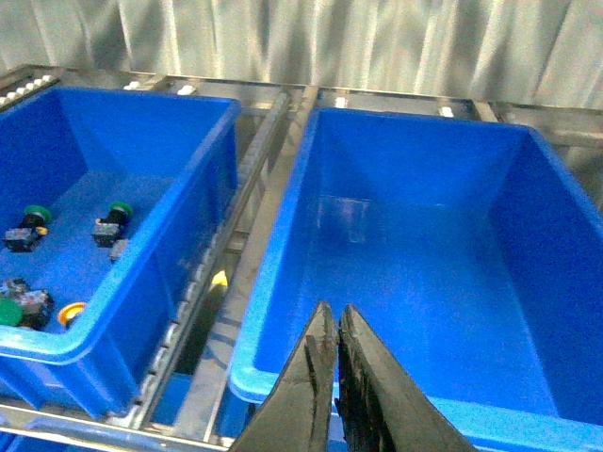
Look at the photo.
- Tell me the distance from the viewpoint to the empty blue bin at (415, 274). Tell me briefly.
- About 57.7 cm from the camera.
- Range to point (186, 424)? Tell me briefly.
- The depth is 37.6 cm.
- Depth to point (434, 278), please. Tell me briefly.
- The camera is 57.0 cm from point (434, 278).
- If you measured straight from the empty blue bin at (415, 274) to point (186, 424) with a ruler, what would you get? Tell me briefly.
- It's about 37.7 cm.
